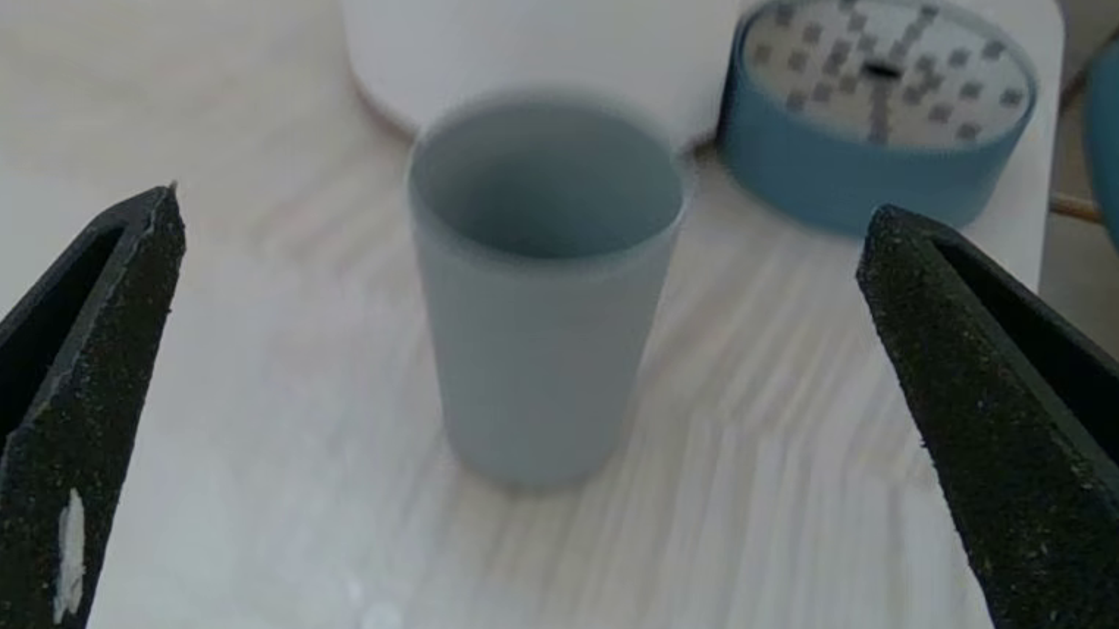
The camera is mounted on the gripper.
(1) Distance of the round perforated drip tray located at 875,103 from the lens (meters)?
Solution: 0.400 m
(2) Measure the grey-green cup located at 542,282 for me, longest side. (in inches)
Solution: 5.1 in
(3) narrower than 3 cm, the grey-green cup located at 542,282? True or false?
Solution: false
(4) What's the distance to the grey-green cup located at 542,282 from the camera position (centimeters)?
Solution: 24.7 cm
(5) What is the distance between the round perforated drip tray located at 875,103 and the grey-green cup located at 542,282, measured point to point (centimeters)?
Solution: 23.1 cm
